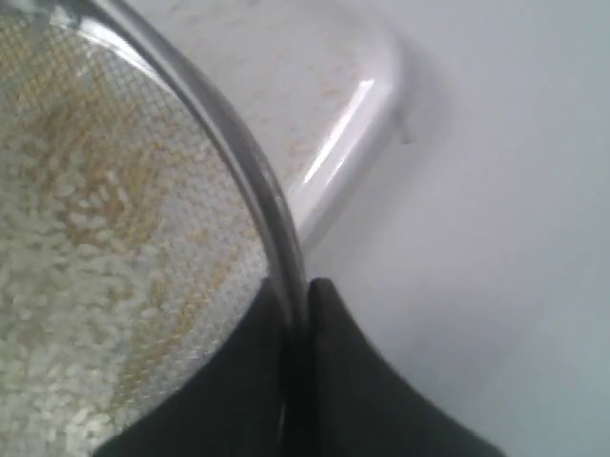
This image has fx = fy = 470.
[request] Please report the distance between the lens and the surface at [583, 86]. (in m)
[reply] Looks like 0.210 m.
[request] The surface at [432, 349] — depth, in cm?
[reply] Close to 21.8 cm.
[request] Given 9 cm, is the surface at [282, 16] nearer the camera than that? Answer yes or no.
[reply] no
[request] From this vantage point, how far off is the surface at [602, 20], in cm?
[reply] I'd say 20.8 cm.
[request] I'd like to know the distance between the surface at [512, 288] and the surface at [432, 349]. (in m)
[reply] Just about 0.046 m.
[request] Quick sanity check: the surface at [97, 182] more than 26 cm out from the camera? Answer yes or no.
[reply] no
